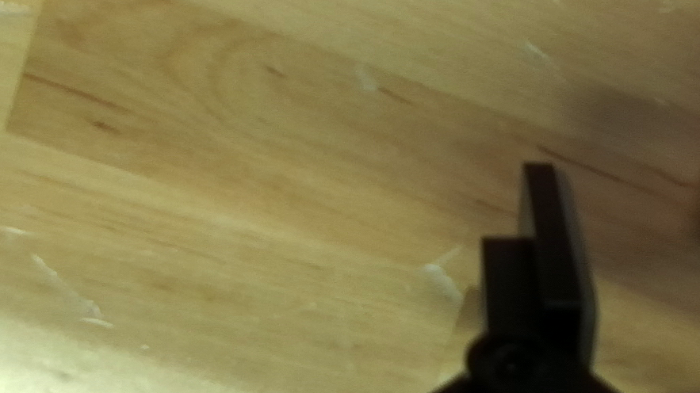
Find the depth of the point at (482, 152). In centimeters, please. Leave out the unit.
16.8
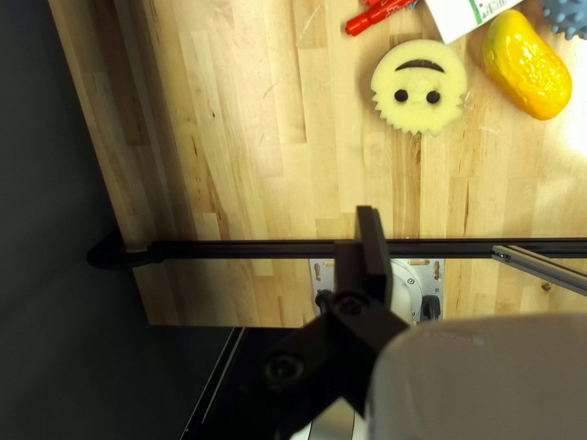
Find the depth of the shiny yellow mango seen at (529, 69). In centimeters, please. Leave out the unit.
42.3
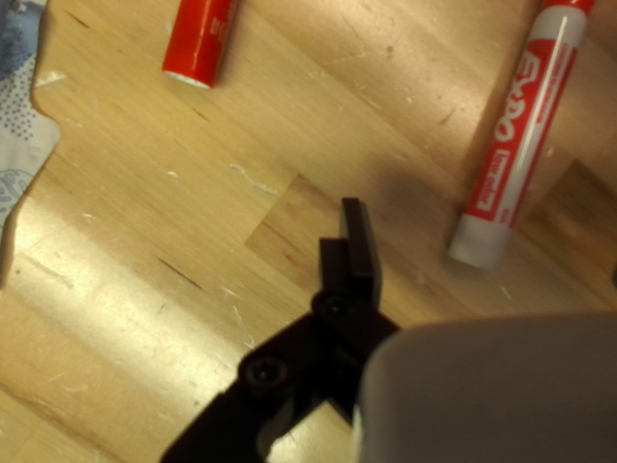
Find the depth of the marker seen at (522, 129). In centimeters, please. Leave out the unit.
15.8
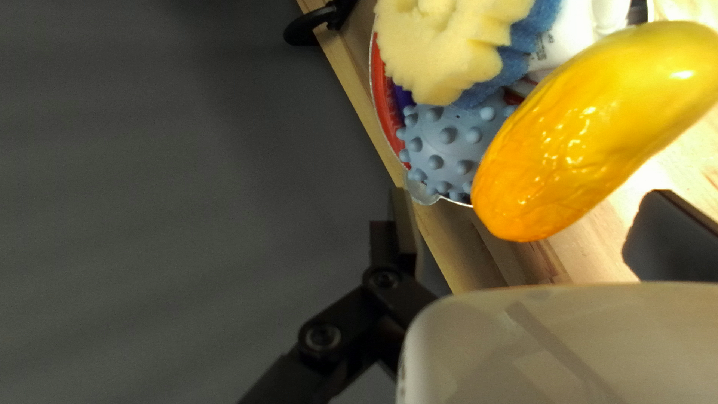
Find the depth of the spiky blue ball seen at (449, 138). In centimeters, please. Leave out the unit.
21.9
